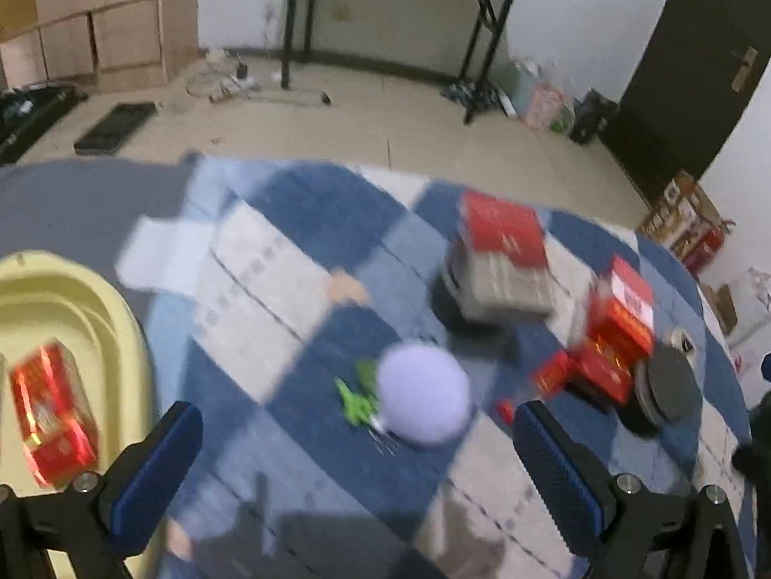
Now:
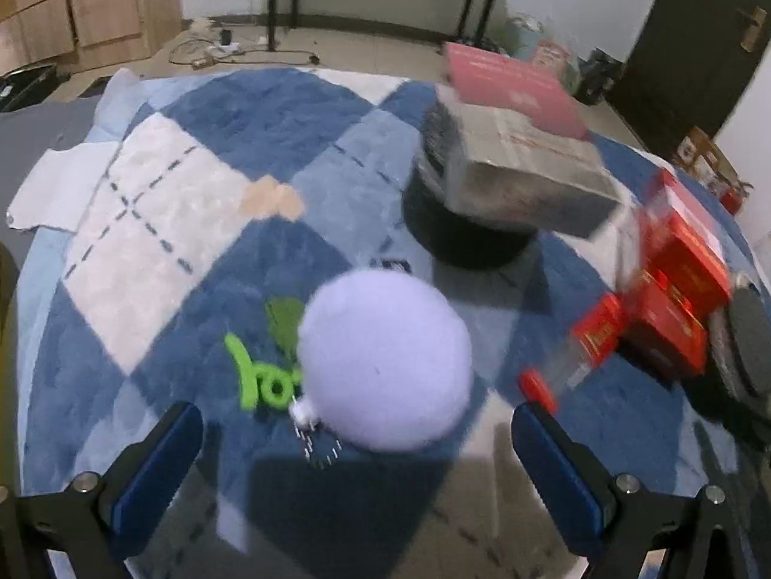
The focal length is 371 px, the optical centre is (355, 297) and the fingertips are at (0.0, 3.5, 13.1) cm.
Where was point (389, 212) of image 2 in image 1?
[420, 299]
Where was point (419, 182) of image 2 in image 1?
[443, 286]
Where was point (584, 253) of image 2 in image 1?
[545, 322]
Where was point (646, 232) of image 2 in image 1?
[592, 307]
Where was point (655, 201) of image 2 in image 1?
[603, 283]
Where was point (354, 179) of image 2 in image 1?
[398, 274]
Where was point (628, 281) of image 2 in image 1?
[576, 341]
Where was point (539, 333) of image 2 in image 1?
[512, 376]
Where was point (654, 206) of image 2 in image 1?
[602, 287]
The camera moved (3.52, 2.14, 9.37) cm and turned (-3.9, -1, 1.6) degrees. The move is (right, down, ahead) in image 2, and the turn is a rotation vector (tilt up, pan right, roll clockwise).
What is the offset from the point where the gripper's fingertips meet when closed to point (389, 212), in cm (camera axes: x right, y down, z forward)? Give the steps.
Match in image 1: (420, 299)
Lens distortion: small
Without the rotation = (420, 299) rotated by (3.9, 1, -1.6) degrees = (427, 272)
Shift in y = 272 - 212 = 60 px
Pixels from centre = 272 - 297 = -25 px
Depth = (focal length * move down - pixels from centre * move ahead) / shift = (371 * 2.14 - (-25) * 9.37) / 60 = (793.94 - (-234.25)) / 60 = 1028.19 / 60 = 17.1 cm
Right of the camera = (x - centre x) * depth / focal length = (389 - 355) * 17.1 / 371 = 1.6 cm
Down from the camera = (y - centre y) * depth / focal length = (212 - 297) * 17.1 / 371 = -3.9 cm
From the fingertips = (right, down, depth) - fingertips = (1.6, -3.9, 17.1) - (0.0, 3.5, 13.1) = (1.6, -7.4, 4.0) cm
Between the fingers? no
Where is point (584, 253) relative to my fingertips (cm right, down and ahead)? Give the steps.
Match in image 1: (545, 322)
Lens distortion: too large to triangulate
Depth ≈ 16.9 cm
Right of the camera ≈ 12.1 cm
Down from the camera ≈ -2.3 cm
From the fingertips = (right, down, depth) - fingertips = (12.1, -2.3, 16.9) - (0.0, 3.5, 13.1) = (12.1, -5.8, 3.8) cm
Between the fingers? no
